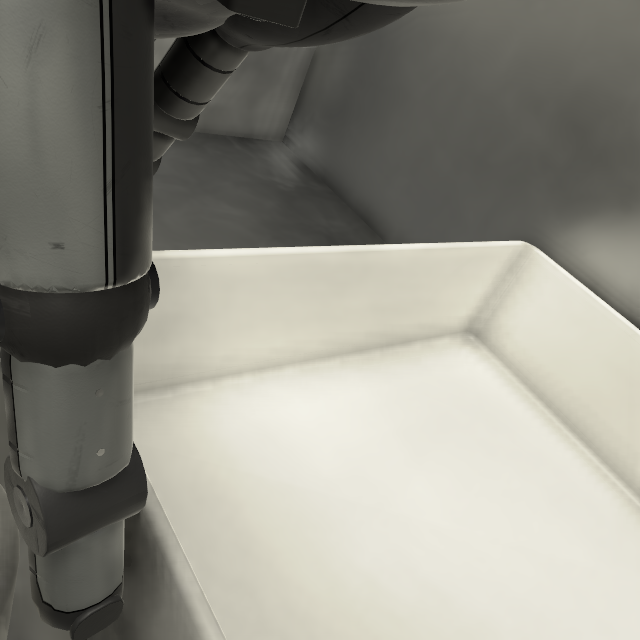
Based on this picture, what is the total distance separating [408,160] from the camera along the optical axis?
75.3 centimetres

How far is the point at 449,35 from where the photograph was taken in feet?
2.257

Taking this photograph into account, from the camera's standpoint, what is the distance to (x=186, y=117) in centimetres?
27.1

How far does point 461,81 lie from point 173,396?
0.488 meters

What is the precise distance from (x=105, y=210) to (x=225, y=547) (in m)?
0.285

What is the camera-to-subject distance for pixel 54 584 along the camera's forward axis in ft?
0.567

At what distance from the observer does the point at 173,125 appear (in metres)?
0.276

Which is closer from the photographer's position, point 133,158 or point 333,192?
point 133,158

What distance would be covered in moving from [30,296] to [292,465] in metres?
0.323

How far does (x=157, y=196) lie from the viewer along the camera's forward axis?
668mm

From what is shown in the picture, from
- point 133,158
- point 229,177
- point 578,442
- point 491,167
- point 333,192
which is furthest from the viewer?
point 333,192

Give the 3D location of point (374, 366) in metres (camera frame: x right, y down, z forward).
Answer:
(0.051, 0.044, 0.562)

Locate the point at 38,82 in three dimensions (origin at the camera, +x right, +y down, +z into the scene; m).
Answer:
(-0.052, -0.044, 0.111)

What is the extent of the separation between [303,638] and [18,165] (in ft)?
1.009

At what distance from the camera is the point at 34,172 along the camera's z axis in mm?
117

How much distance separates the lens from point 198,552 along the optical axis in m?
0.353

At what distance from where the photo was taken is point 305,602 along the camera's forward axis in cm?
35.4

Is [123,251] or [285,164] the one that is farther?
[285,164]

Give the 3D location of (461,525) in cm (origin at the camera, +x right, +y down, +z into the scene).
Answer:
(10.6, 15.3, 44.7)

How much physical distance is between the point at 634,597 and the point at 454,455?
0.166 metres

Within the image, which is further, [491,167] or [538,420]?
[491,167]

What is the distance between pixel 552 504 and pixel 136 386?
1.154ft

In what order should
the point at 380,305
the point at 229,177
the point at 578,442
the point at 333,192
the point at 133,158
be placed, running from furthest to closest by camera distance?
1. the point at 333,192
2. the point at 229,177
3. the point at 578,442
4. the point at 380,305
5. the point at 133,158
